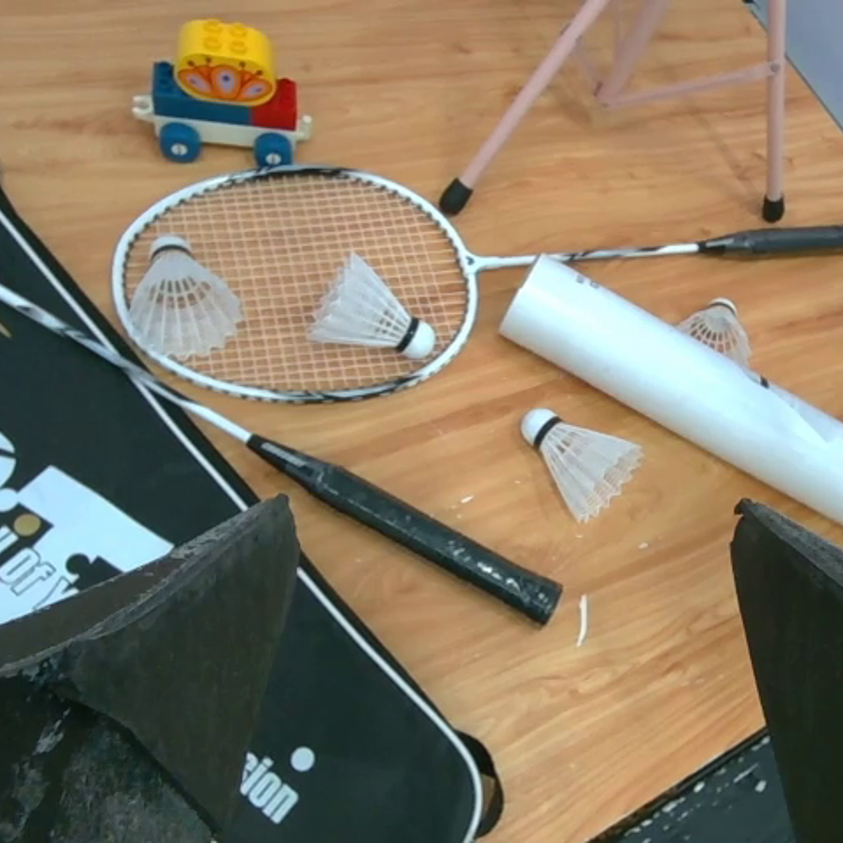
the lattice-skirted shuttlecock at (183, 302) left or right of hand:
Left.
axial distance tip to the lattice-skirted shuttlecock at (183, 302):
26.4 cm.
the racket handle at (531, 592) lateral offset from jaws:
0.7 cm right.
